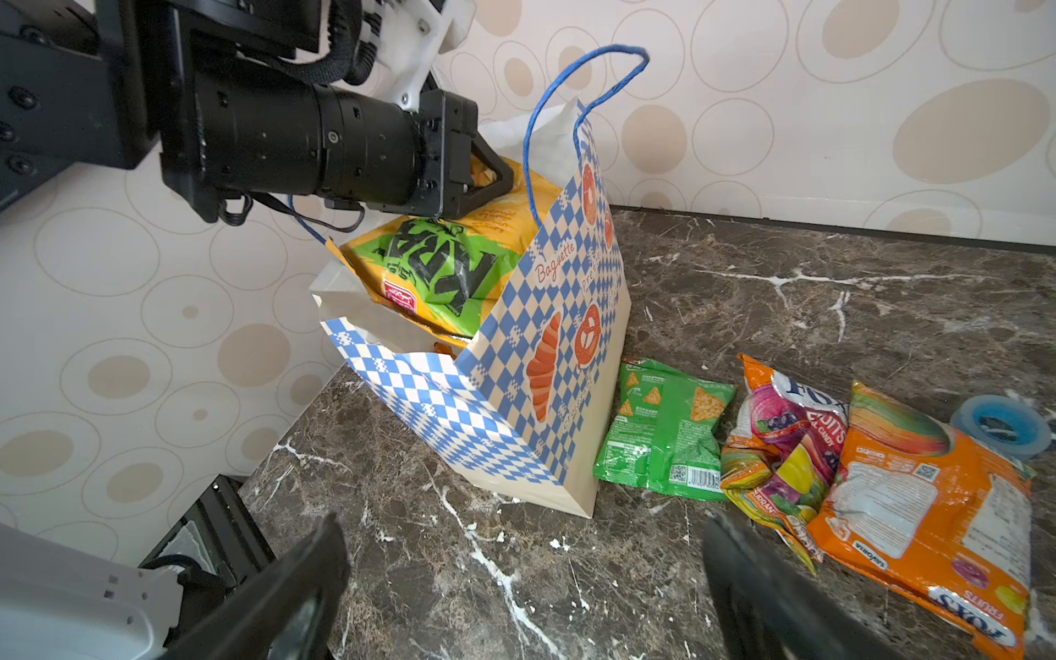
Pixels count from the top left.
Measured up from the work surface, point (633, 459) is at 4 cm.
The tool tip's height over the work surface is 32 cm.
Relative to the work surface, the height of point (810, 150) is 8 cm.
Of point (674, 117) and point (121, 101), point (674, 117) is lower.
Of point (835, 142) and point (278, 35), point (835, 142) is lower.
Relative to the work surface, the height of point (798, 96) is 14 cm.
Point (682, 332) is 0 cm above the work surface.
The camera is 41 cm above the work surface.
